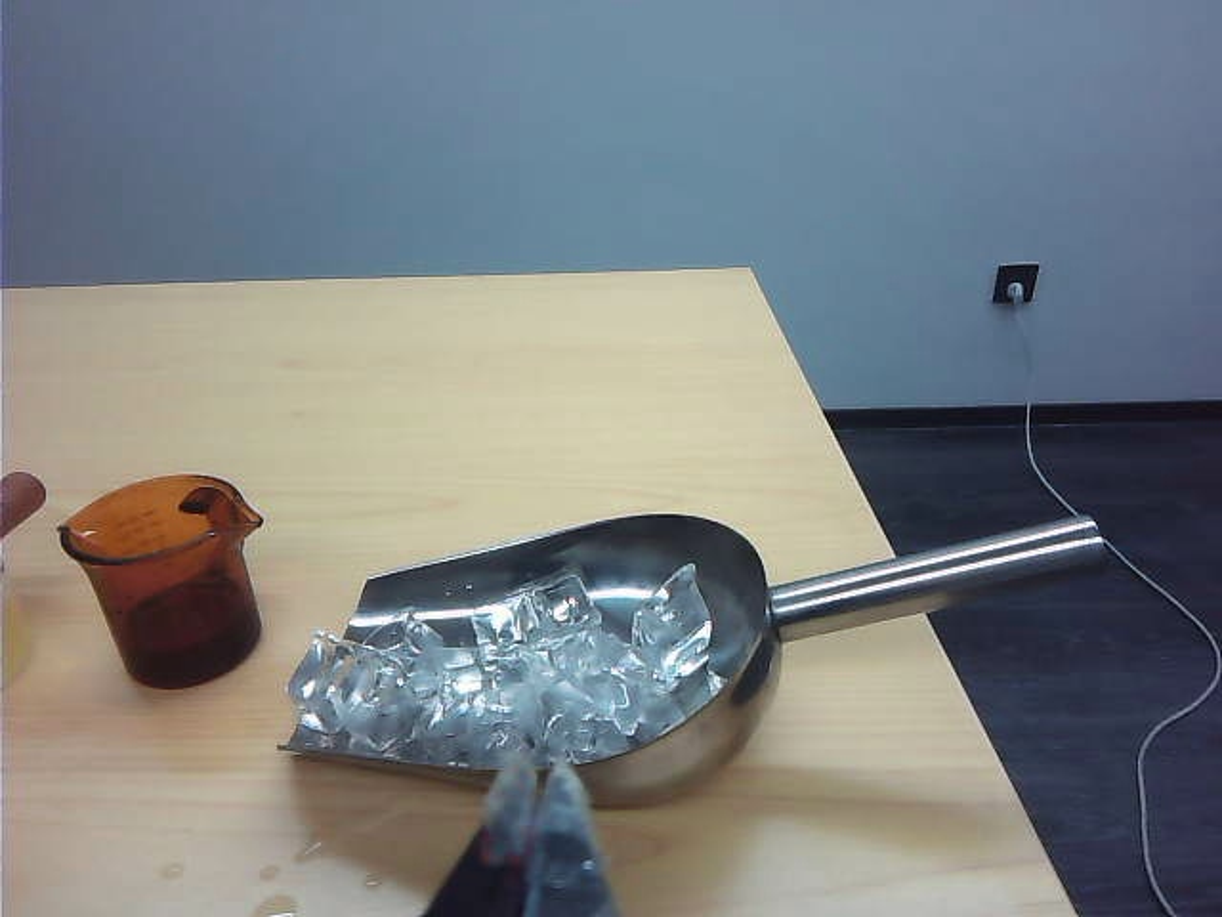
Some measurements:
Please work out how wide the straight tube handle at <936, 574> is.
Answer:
Around 0.017 m
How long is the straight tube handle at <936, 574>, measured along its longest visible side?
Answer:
Around 0.101 m
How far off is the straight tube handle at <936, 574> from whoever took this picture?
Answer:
Around 0.272 m
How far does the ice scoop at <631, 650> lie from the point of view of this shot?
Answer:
Around 0.302 m
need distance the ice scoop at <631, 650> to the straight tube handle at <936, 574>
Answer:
Around 0.105 m
